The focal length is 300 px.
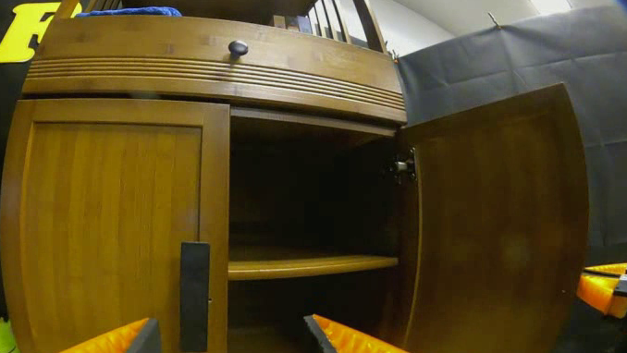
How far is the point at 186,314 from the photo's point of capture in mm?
252

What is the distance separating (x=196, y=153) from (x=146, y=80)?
12.0 cm

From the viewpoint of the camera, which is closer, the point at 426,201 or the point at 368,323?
the point at 426,201

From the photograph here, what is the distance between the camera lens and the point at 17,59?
1.481 ft

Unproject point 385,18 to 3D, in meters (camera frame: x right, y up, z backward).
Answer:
(0.662, 1.379, -2.005)

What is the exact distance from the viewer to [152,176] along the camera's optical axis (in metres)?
0.285

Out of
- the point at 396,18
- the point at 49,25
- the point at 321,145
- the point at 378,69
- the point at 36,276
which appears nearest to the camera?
the point at 36,276

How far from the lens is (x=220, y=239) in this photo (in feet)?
1.013

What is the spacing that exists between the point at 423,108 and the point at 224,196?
1.264 meters

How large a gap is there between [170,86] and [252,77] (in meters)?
0.105

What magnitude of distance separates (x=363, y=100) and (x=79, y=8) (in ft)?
3.102

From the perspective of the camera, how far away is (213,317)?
289 mm

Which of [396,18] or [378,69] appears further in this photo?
[396,18]

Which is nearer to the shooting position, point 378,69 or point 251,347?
point 378,69

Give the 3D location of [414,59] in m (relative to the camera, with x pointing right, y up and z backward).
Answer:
(0.574, 0.679, -1.399)

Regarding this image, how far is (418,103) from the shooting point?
1357mm

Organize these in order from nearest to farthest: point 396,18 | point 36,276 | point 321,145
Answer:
point 36,276 < point 321,145 < point 396,18

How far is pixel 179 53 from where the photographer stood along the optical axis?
0.317 meters

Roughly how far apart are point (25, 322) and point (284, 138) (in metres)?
0.481

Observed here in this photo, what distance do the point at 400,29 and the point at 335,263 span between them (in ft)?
7.737

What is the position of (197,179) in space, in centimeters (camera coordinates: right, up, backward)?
(-12.8, -0.4, -30.9)

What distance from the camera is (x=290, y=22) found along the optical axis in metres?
0.691

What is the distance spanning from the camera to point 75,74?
0.819ft
